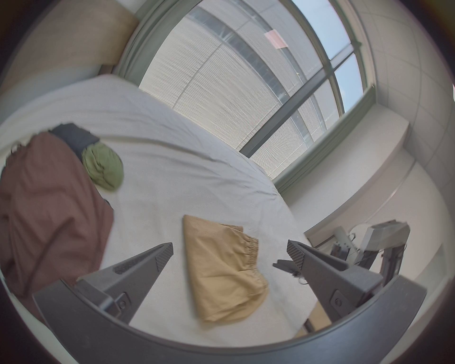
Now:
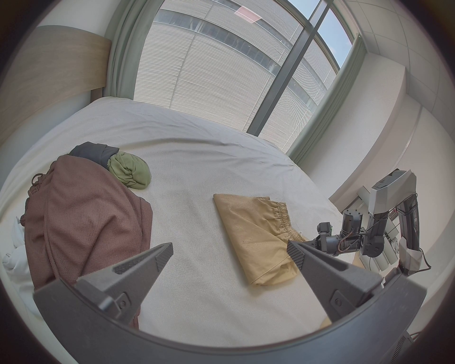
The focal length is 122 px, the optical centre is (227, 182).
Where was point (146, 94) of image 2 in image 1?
[155, 85]
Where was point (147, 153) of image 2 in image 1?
[128, 151]
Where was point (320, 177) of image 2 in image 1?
[300, 211]
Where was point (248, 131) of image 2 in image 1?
[241, 151]
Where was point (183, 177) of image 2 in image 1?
[157, 187]
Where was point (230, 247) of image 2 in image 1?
[187, 276]
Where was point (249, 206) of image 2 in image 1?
[218, 235]
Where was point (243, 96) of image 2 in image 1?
[245, 116]
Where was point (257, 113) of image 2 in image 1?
[255, 136]
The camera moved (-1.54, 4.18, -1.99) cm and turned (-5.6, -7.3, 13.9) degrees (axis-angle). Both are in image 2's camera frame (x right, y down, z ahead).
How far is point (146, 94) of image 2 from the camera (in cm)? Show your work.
In image 1: (155, 85)
Lens distortion: too large to triangulate
Depth by eye: about 81.9 cm
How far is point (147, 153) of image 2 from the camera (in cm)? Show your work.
In image 1: (128, 151)
Lens distortion: too large to triangulate
Depth by eye: about 36.8 cm
